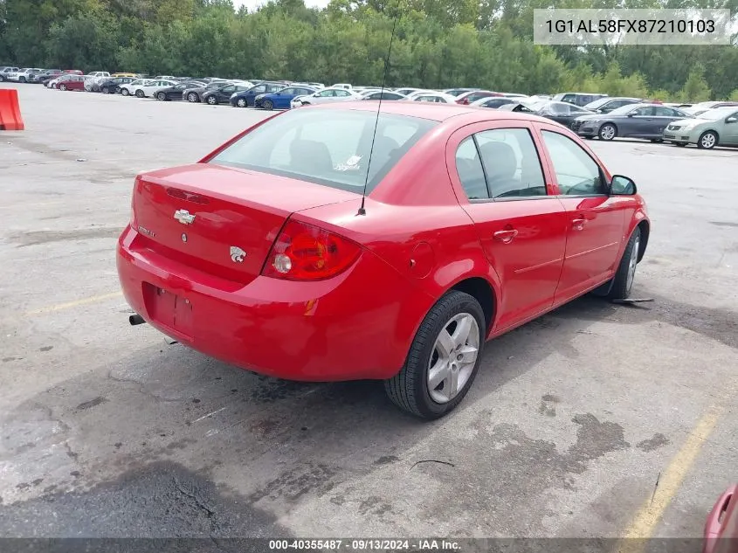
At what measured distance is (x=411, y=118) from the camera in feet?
12.3

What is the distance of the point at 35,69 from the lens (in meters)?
64.2

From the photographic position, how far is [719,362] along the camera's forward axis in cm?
443

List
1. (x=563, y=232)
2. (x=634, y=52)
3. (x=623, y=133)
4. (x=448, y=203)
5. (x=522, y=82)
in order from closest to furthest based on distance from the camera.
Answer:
(x=448, y=203)
(x=563, y=232)
(x=623, y=133)
(x=522, y=82)
(x=634, y=52)

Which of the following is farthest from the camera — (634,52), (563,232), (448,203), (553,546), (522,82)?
(634,52)

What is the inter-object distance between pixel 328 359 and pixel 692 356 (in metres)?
2.92

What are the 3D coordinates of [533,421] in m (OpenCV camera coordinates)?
(0.89, 0.78, 3.51)

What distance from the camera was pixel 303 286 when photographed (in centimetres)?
283

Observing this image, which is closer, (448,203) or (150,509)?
(150,509)

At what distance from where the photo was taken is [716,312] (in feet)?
18.0

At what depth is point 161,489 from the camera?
9.12 ft

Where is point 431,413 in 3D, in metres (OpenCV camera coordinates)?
(0.33, 0.72, 3.39)

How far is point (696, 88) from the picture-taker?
54.8m

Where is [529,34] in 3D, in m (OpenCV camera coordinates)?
(18.64, -28.06, 75.38)

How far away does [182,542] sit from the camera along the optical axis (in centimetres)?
249

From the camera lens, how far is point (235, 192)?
3.11 m

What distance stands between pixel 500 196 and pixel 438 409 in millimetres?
1280

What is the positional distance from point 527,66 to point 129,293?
54.9 metres

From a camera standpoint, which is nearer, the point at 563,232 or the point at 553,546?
the point at 553,546

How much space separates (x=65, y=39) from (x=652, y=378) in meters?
80.9

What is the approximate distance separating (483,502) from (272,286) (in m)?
1.31

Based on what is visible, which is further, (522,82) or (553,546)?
(522,82)

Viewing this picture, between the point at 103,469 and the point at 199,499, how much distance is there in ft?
1.65
